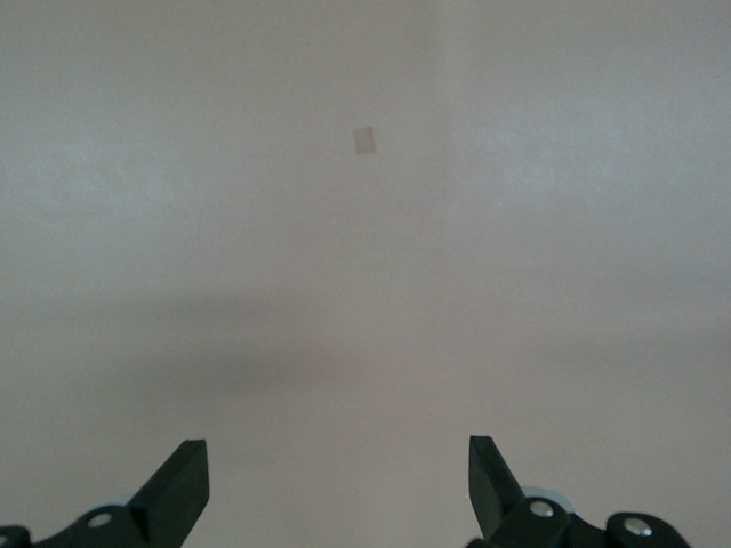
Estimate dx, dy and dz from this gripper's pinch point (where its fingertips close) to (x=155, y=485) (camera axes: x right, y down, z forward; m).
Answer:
(-0.048, -0.006, -0.045)

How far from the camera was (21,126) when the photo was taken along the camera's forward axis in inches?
20.58

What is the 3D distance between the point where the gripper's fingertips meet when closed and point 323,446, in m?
0.439

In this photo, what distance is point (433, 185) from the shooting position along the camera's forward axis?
0.524 m

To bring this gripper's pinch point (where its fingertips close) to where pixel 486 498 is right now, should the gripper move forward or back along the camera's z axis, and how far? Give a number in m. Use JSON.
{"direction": "back", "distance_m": 0.037}

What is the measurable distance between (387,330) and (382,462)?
0.580 ft

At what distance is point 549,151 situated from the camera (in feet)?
1.689

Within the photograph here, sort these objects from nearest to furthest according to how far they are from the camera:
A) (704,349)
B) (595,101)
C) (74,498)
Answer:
(595,101) → (704,349) → (74,498)

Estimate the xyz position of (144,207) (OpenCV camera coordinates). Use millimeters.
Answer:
(-272, -87, 534)

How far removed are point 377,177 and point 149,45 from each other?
1.001 ft

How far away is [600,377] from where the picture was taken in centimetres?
55.0

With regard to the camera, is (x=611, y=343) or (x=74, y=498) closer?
(x=611, y=343)

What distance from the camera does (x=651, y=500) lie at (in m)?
0.572

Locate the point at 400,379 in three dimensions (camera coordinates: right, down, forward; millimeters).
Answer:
(39, 127, 558)

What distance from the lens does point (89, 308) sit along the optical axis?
1.811 ft

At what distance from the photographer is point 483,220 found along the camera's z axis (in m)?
0.528

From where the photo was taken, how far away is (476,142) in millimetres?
515

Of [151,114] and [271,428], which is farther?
[271,428]

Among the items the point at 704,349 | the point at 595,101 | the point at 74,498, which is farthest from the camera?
the point at 74,498

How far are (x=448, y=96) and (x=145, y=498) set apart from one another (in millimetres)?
499

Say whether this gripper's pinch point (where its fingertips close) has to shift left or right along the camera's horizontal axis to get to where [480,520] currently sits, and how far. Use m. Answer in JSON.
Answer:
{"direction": "right", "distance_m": 0.044}

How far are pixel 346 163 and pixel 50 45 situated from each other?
0.368 metres

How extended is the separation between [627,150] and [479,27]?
22.3cm

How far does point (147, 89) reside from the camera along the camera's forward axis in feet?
1.689

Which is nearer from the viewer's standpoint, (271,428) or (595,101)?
(595,101)

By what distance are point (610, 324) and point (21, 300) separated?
0.735m

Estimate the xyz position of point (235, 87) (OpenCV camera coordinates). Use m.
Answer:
(-0.155, -0.223, 0.513)
